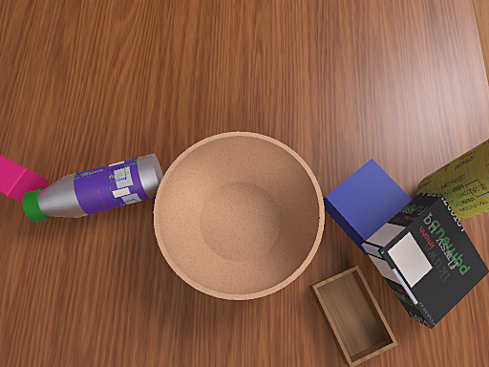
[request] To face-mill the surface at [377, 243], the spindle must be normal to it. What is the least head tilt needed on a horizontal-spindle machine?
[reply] 23 deg
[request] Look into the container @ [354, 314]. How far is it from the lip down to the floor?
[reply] 2 centimetres
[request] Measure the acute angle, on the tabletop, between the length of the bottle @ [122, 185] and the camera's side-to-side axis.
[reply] 15 deg
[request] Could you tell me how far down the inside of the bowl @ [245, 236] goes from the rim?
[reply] 5 centimetres
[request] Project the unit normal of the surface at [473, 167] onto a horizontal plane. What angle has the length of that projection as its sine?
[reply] 90 deg
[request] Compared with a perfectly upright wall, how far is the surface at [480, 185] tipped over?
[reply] 0 deg
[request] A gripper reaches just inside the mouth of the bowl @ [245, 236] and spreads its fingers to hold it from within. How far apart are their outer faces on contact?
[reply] 14 centimetres
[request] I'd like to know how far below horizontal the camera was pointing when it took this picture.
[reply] 74 deg
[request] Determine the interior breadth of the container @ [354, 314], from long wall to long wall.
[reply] 4 centimetres
